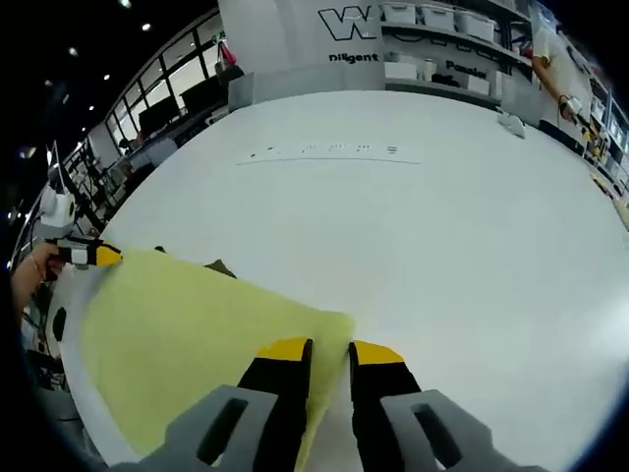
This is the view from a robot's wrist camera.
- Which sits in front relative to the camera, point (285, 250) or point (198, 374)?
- Point (198, 374)
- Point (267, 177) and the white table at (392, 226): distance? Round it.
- Around 0.18 metres
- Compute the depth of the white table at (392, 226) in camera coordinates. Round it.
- Around 0.18 metres
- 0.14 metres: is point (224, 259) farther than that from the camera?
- Yes
